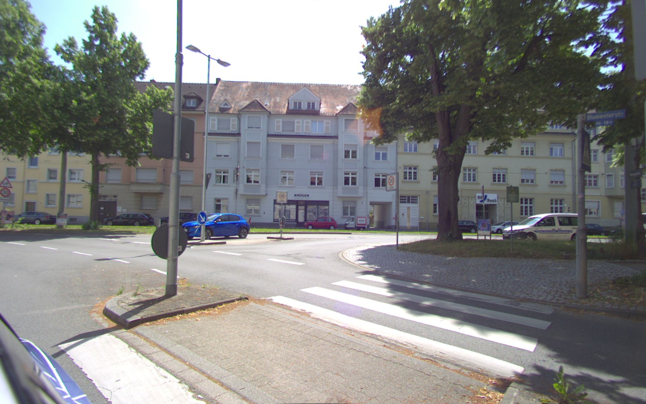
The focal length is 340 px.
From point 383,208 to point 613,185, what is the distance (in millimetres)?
27786

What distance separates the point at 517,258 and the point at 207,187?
36027mm

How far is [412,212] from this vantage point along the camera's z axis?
4100 centimetres

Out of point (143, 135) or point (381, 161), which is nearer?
point (143, 135)

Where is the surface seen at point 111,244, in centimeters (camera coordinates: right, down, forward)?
(-916, 187, 1490)

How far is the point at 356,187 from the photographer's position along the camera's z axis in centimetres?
3979

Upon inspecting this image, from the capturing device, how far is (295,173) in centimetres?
4060

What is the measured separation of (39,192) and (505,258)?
48588 millimetres

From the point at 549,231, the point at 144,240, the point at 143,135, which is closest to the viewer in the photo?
the point at 144,240

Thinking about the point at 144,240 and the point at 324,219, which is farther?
the point at 324,219

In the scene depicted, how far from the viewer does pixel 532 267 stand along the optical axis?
28.1ft

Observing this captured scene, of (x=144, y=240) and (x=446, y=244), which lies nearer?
(x=446, y=244)

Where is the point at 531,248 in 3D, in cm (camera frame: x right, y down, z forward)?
(678, 146, 1066)

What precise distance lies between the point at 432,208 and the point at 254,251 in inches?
1279

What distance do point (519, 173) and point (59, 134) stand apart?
46491mm

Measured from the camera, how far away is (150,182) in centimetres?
3912

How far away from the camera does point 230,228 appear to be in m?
19.2

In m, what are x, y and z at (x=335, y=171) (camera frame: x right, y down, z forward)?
(2.12, -3.43, 40.70)

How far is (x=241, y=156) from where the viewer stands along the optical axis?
39463 mm

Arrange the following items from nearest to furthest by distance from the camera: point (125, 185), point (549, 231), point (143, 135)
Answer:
point (549, 231) → point (143, 135) → point (125, 185)

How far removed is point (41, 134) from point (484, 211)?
149 feet

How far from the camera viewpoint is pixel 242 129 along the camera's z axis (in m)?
39.8

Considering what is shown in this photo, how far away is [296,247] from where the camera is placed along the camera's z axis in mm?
14948
